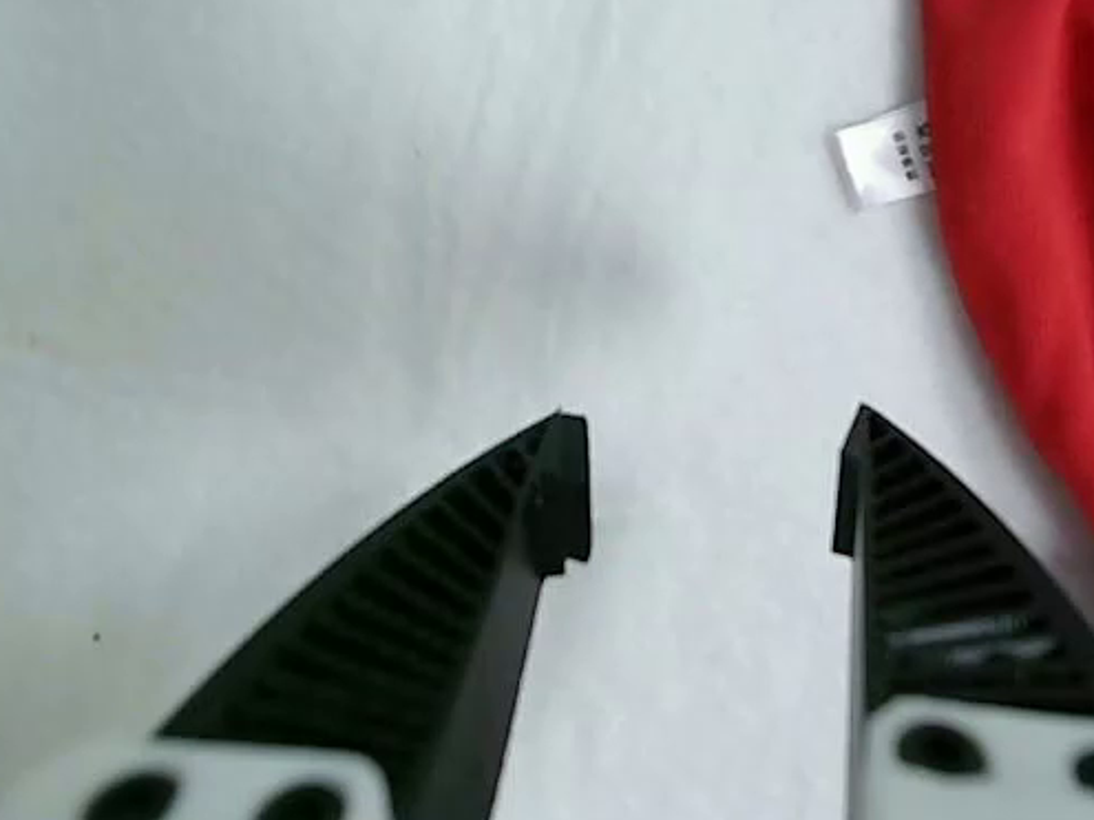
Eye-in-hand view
need width of the small white label
In inches, please. Format: JSON
Answer: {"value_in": 0.7}
Need depth of the small white label from the camera. In inches, please. Format: JSON
Answer: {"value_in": 7.0}
